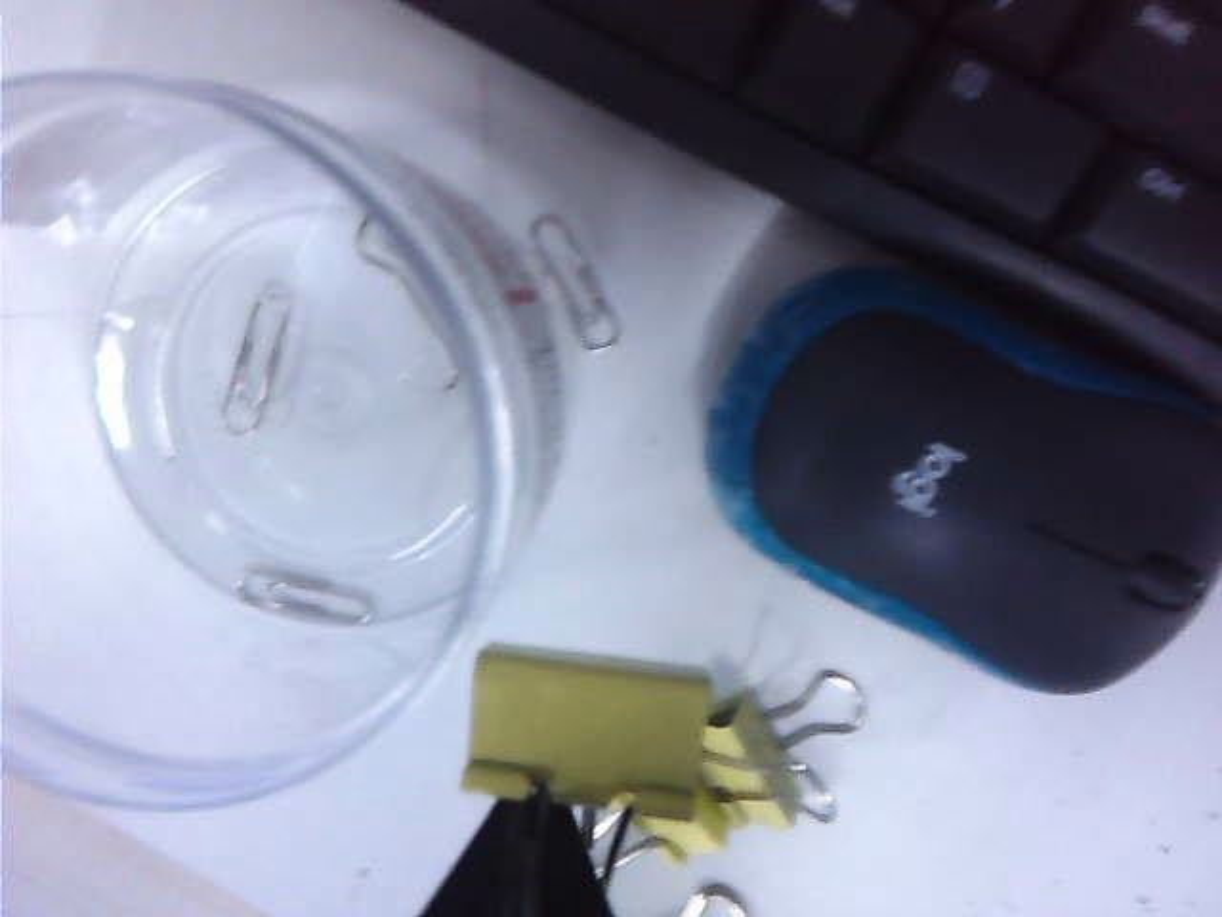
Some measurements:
true distance the mouse seen at (1007,491) to the yellow clip seen at (596,726): 8 centimetres
less depth (the yellow clip seen at (596,726) vs the mouse): The yellow clip
